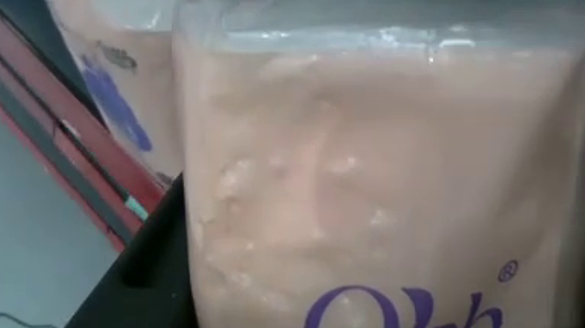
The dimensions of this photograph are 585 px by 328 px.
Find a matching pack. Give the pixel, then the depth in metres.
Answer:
(107,22), 0.283 metres

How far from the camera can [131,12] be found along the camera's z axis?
28.4 centimetres

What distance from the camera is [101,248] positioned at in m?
1.42

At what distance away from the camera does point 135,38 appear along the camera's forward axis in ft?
0.96

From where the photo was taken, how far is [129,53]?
30.3 cm

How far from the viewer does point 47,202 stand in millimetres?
1514

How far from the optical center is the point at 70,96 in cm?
54.3

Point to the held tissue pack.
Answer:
(388, 220)

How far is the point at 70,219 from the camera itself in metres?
1.48

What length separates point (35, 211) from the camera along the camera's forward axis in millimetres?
1504
